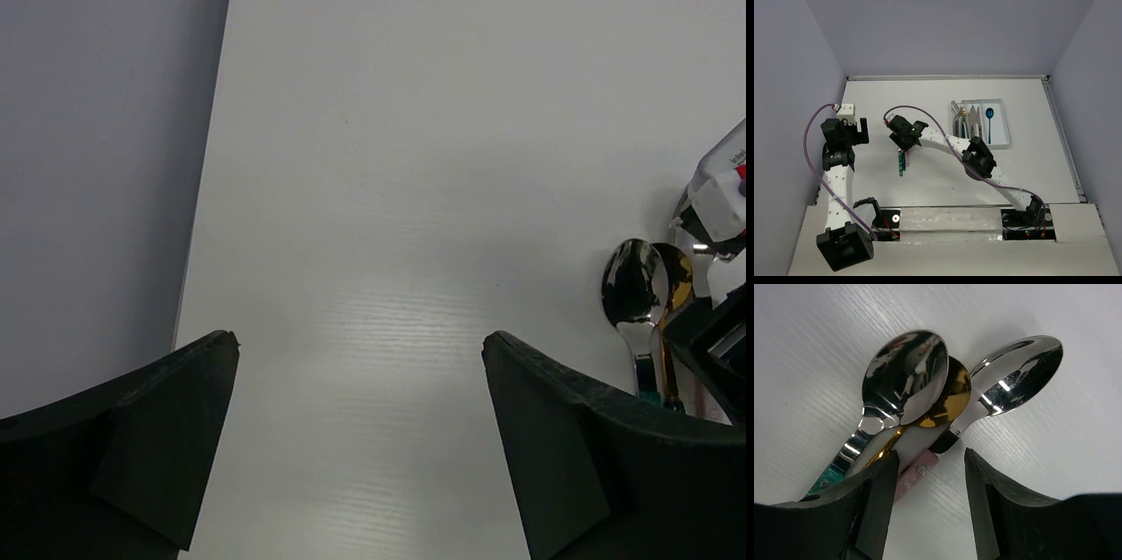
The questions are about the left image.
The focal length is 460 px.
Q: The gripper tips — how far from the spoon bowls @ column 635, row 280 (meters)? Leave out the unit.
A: 0.219
